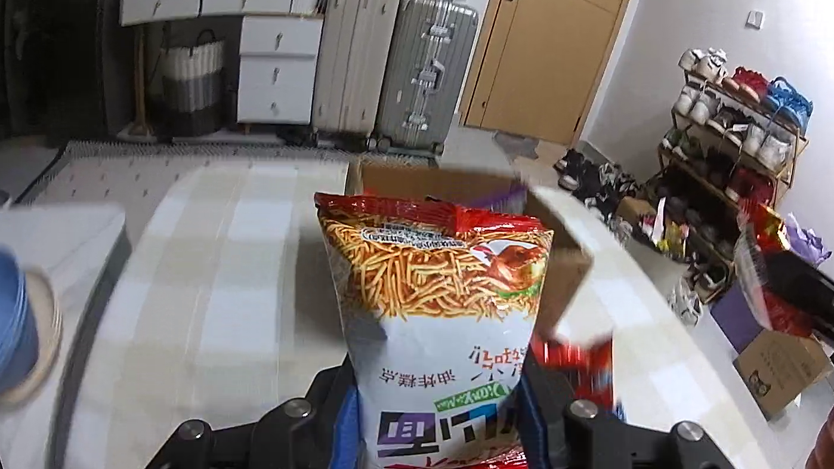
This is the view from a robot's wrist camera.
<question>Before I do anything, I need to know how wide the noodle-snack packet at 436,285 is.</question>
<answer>5.4cm</answer>
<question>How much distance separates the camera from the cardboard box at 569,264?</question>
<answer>36.4cm</answer>
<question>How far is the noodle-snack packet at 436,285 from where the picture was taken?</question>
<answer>9.3cm</answer>
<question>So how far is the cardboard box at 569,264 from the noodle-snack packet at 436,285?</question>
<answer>30.1cm</answer>
